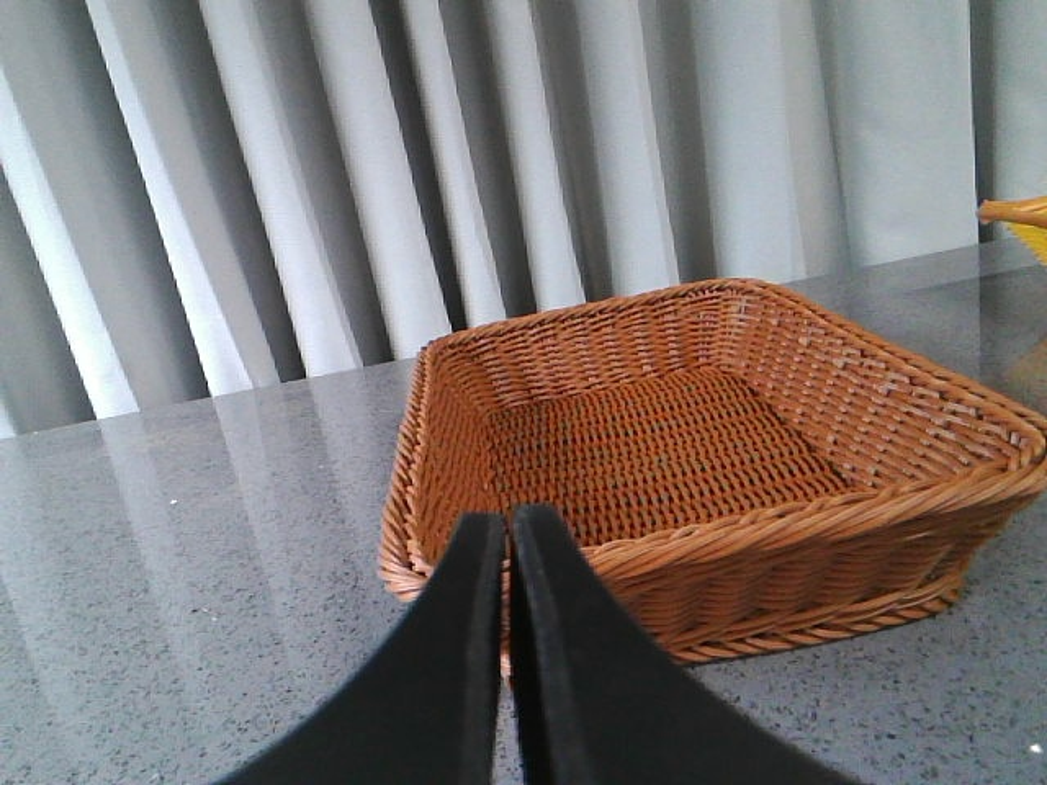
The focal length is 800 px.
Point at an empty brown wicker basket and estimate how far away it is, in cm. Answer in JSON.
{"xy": [916, 489], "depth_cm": 25.9}
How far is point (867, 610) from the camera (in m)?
0.292
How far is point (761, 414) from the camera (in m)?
0.469
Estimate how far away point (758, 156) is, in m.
0.756
